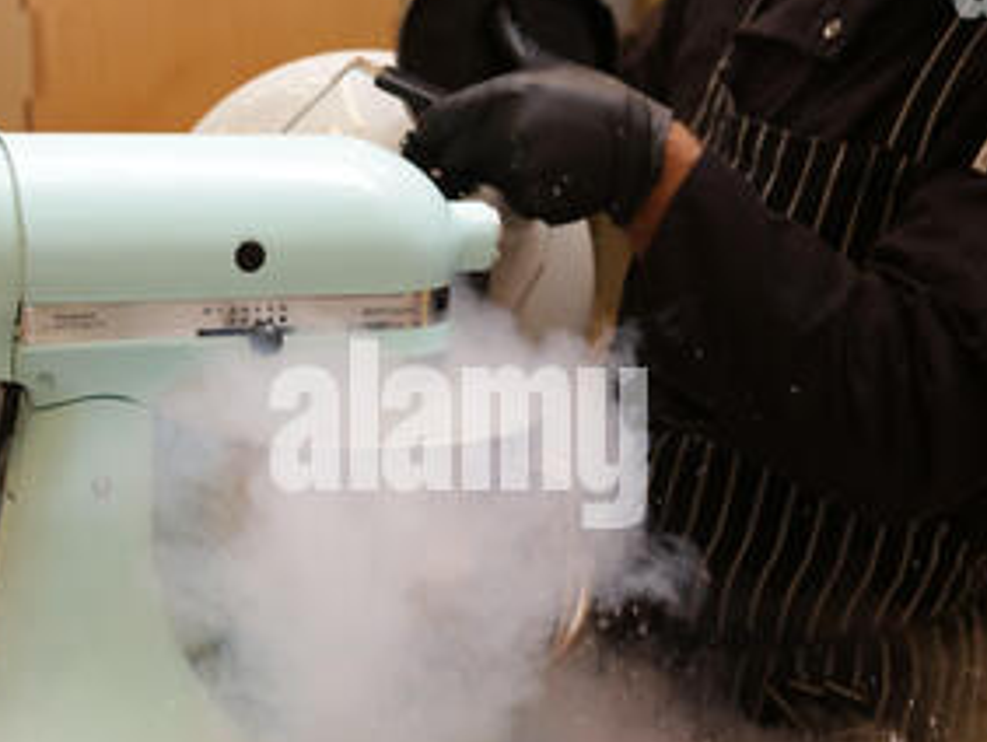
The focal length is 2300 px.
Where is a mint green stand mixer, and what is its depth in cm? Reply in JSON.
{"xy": [82, 470], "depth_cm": 110.7}
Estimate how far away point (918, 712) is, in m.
1.409
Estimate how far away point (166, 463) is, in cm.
113.0
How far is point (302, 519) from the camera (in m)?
1.135
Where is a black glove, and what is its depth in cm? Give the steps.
Position in the image: (547, 141)
Endpoints: (407, 138), (663, 148)
Apparent span = sqrt((663 - 407)**2 + (148 - 138)**2) = 256 px
True span ~ 13.7 cm
Distance from the camera = focal length * true span / apparent span = 2300 * 13.7 / 256 = 123.1 cm
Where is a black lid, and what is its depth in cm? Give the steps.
Position in the image: (502, 19)
Endpoints: (400, 29), (607, 8)
Apparent span = sqrt((607 - 400)**2 + (29 - 8)**2) = 208 px
True span ~ 11.9 cm
Distance from the camera = focal length * true span / apparent span = 2300 * 11.9 / 208 = 131.6 cm
